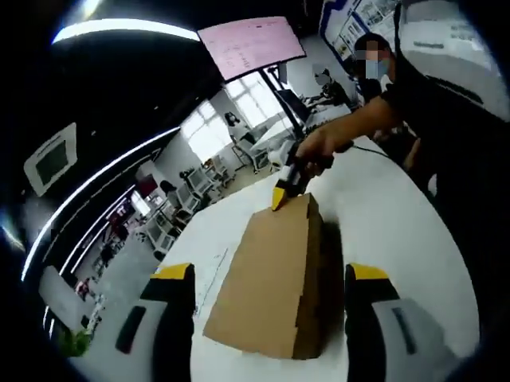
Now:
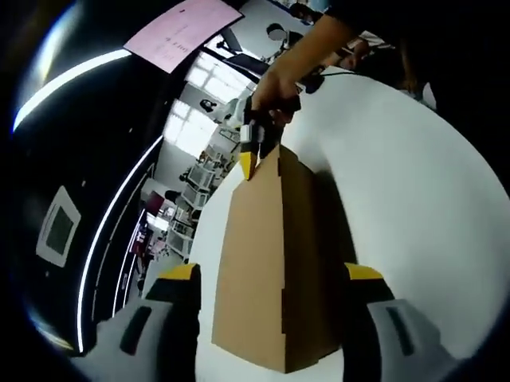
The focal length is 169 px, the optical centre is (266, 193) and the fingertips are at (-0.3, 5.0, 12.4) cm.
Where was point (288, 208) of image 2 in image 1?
[309, 243]
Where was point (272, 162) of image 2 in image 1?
[300, 204]
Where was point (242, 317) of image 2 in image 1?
[253, 316]
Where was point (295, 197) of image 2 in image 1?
[312, 238]
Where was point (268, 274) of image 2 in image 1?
[284, 288]
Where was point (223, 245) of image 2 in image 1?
[233, 259]
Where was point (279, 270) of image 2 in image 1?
[297, 286]
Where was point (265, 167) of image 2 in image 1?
[293, 206]
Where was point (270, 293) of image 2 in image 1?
[286, 299]
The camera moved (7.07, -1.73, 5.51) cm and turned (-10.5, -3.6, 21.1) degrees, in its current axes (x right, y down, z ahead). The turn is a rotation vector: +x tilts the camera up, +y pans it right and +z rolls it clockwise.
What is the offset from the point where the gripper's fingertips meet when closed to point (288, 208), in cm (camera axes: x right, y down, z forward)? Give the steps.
Same point in image 1: (309, 243)
Lens distortion: too large to triangulate
Depth: about 19.2 cm
Right of the camera = (x - centre x) * depth / focal length = (288 - 266) * 19.2 / 169 = 2.5 cm
Down from the camera = (y - centre y) * depth / focal length = (208 - 193) * 19.2 / 169 = 1.7 cm
From the fingertips = (right, down, depth) - fingertips = (2.5, 1.7, 19.2) - (-0.3, 5.0, 12.4) = (2.8, -3.3, 6.8) cm
Between the fingers? no
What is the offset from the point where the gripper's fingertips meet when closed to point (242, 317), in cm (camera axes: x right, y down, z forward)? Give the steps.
Same point in image 1: (253, 316)
Lens distortion: too large to triangulate
Depth: about 14.4 cm
Right of the camera: about -2.6 cm
Down from the camera: about 13.5 cm
From the fingertips = (right, down, depth) - fingertips = (-2.6, 13.5, 14.4) - (-0.3, 5.0, 12.4) = (-2.3, 8.5, 2.0) cm
Between the fingers? no
